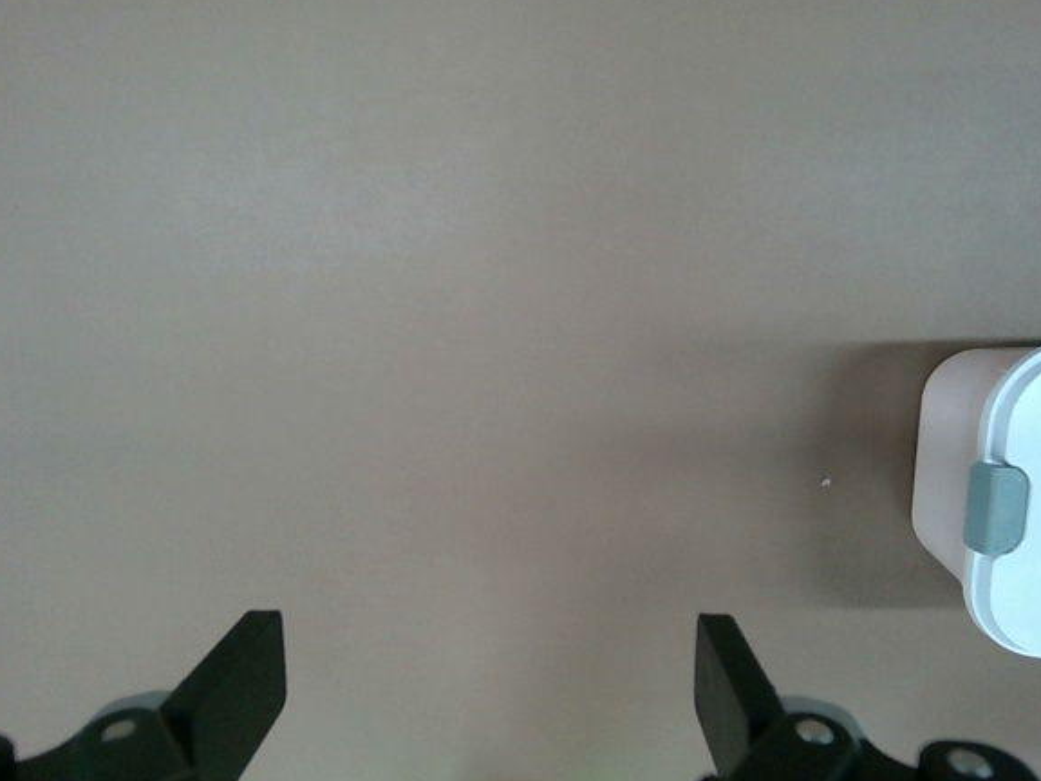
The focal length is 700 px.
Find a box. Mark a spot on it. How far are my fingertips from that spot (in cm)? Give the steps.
Where the fingertips would meet: at (489, 652), depth ≈ 16.4 cm
Box: at (1027, 499), depth ≈ 48.4 cm
Ahead = object depth - fingertip depth = 48.4 - 16.4 = 32.0 cm
Right of the fingertips ≈ 35.5 cm
Down from the fingertips ≈ 1.6 cm
Straight-line distance = √(ahead² + right² + down²) = √(32.0² + 35.5² + 1.6²) = 47.8 cm
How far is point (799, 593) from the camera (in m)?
0.668
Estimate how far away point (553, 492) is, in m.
0.653
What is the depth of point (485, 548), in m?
0.663
